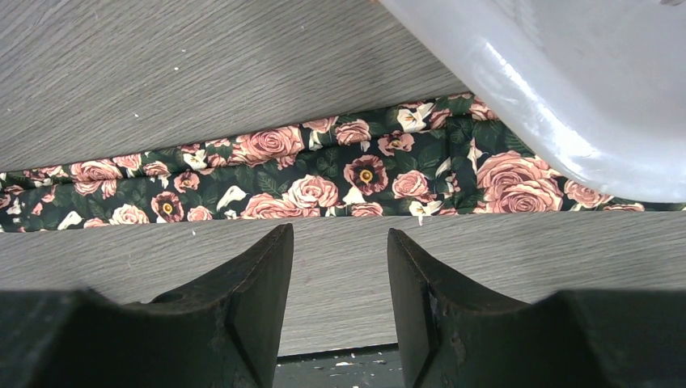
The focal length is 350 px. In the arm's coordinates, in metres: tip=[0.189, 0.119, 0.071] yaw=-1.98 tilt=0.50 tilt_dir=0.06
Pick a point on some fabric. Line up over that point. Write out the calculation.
Fabric: pixel (425, 158)
Where the gripper would land: (362, 186)
Error right in the picture: about 0.032 m
Error up in the picture: about 0.018 m
Picture right, in the arm's axes = (cos(yaw), sin(yaw)) = (cos(-1.98), sin(-1.98)) = (-0.398, -0.917)
Picture up, in the arm's axes = (-sin(yaw), cos(yaw)) = (0.917, -0.398)
Move = error right * picture right + error up * picture up = 0.032 * (-0.398, -0.917) + 0.018 * (0.917, -0.398) = (0.004, -0.037) m
New position = tip + move = (0.189, 0.119) + (0.004, -0.037) = (0.193, 0.082) m
Distance to move = sqrt(0.004^2 + (-0.037)^2) = 0.037 m
Lined up before moving (within 0.02 m)? 0.037 >= 0.02, so no
